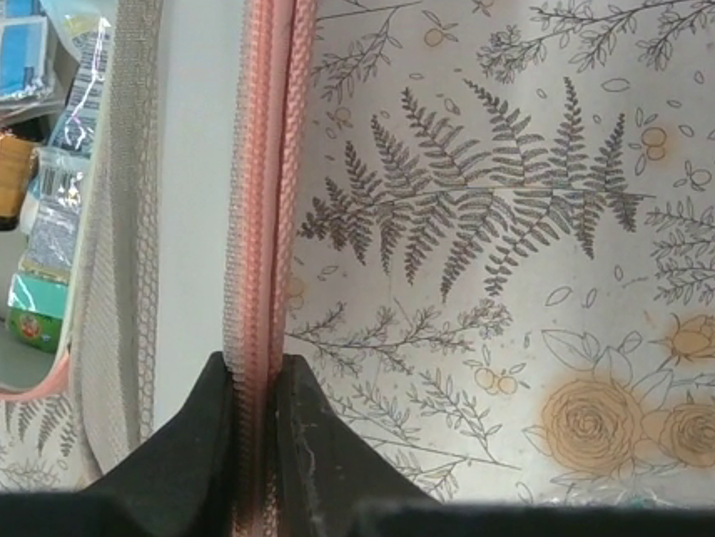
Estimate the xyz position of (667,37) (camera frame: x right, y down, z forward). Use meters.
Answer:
(0.125, -0.094, 0.312)

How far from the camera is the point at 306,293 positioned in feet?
1.227

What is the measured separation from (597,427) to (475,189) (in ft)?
0.384

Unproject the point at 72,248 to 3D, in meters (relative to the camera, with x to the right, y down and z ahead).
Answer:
(-0.155, -0.011, 0.378)

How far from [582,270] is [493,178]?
0.183 ft

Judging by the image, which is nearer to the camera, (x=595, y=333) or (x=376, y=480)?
(x=376, y=480)

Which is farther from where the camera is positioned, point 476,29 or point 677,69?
point 476,29

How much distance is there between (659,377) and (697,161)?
3.52 inches

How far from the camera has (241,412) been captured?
11.7cm

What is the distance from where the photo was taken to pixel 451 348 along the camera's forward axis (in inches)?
13.72

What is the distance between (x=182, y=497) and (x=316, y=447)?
2.3 cm

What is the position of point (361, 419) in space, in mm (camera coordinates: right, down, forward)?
(1, 76, 366)

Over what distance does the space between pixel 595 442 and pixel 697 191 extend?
0.113 meters

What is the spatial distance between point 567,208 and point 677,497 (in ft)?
0.423

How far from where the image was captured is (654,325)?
317mm

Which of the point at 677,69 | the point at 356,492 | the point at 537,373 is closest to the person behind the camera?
the point at 356,492

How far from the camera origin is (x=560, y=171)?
1.078 ft

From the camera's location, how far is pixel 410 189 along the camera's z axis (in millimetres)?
353

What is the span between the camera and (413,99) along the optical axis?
0.351 m

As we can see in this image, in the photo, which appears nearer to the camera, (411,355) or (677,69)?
(677,69)

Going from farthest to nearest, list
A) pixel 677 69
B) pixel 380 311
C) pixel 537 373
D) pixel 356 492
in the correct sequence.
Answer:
pixel 380 311 > pixel 537 373 > pixel 677 69 > pixel 356 492

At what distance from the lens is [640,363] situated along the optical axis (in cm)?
32.0

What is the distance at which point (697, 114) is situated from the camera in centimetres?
30.9
